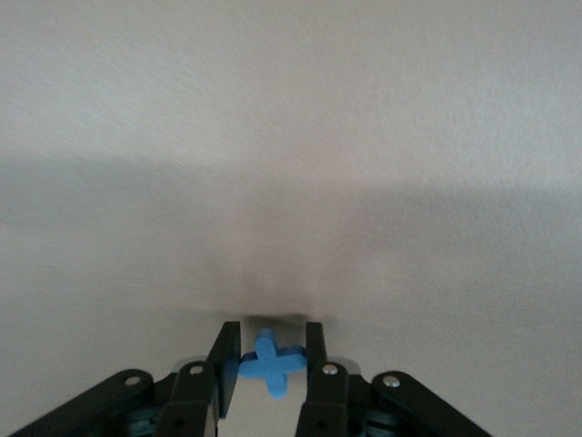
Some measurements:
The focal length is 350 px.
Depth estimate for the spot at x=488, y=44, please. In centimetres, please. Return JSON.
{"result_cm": 14.4}

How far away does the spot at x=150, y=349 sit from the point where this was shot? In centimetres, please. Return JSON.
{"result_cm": 17.4}

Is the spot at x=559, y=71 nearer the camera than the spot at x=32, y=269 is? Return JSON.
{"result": true}

